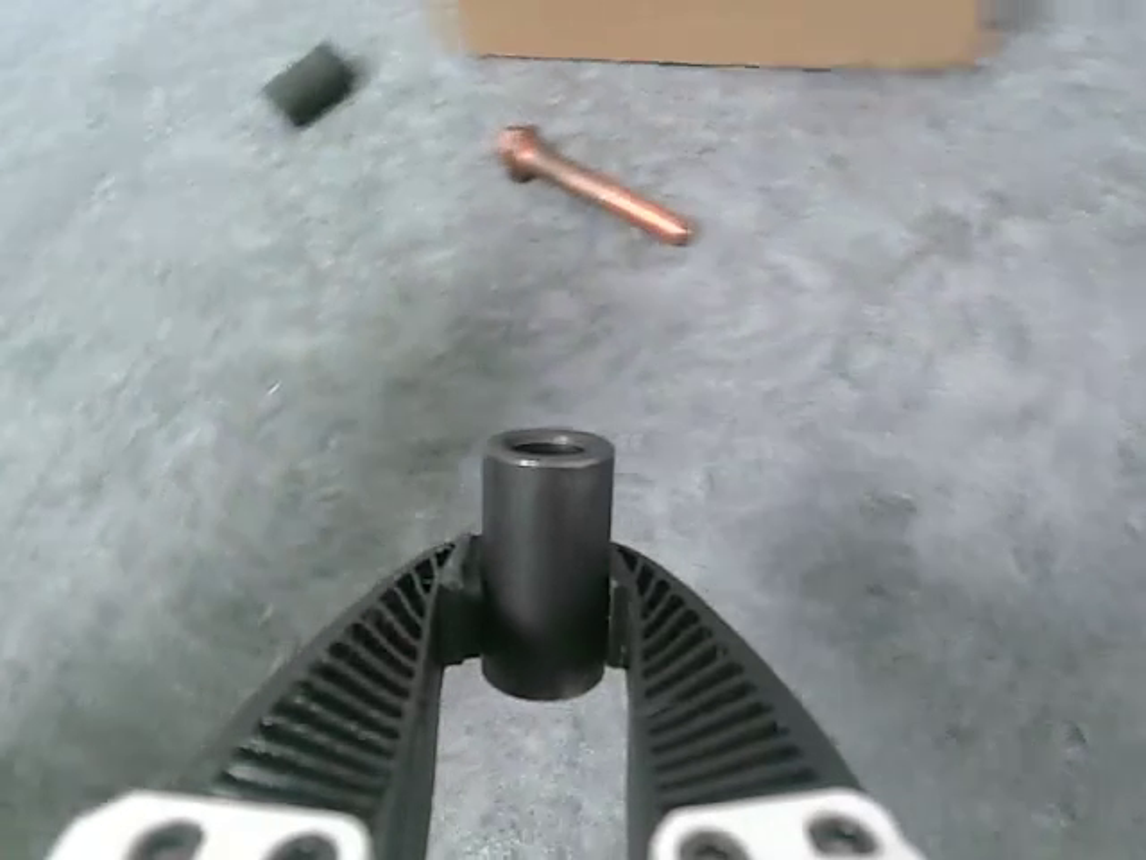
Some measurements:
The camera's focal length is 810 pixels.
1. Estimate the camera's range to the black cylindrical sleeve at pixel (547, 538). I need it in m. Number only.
0.119
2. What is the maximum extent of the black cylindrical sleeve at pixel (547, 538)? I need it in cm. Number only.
4.2
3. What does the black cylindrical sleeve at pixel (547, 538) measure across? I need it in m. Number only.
0.020
